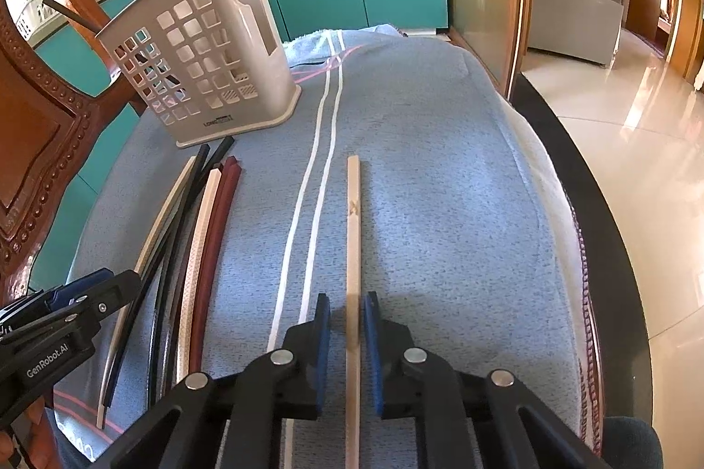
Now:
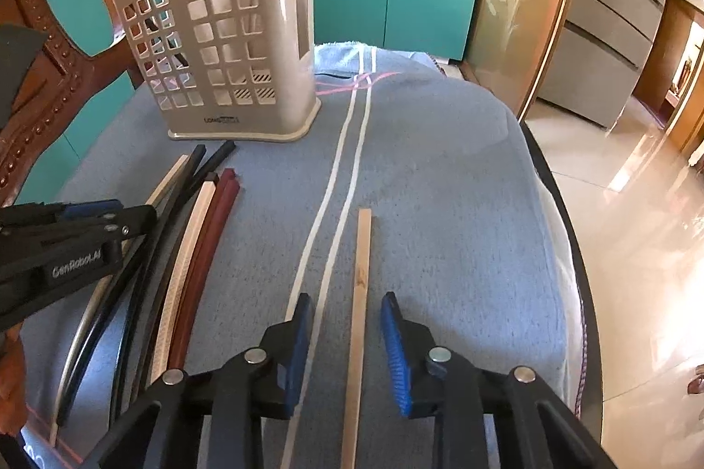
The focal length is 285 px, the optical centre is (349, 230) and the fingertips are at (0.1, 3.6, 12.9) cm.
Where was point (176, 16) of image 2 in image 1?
[160, 46]
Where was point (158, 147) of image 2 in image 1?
[168, 158]
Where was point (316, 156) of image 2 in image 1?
[300, 130]
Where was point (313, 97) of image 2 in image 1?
[291, 84]
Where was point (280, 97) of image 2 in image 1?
[260, 90]
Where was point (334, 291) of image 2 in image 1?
[323, 229]
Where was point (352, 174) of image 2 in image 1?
[331, 137]
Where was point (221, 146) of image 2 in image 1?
[221, 143]
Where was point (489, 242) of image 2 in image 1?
[459, 165]
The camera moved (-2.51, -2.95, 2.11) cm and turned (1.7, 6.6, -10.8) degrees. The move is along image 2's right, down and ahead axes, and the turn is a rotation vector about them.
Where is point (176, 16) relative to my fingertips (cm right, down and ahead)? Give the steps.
In image 1: (160, 46)
Lens distortion: too large to triangulate
Depth by eye: about 11.5 cm
Right of the camera: about -10.9 cm
Down from the camera: about -13.5 cm
From the fingertips = (right, down, depth) - fingertips = (-10.9, -13.5, 11.5) - (0.1, 3.6, 12.9) = (-11.0, -17.1, -1.4) cm
Would the fingertips close on that exact spot? no
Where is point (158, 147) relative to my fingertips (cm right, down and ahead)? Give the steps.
In image 1: (168, 158)
Lens distortion: too large to triangulate
Depth by eye: about 20.4 cm
Right of the camera: about -17.0 cm
Down from the camera: about -7.4 cm
From the fingertips = (right, down, depth) - fingertips = (-17.0, -7.4, 20.4) - (0.1, 3.6, 12.9) = (-17.1, -11.0, 7.5) cm
Would the fingertips close on that exact spot? no
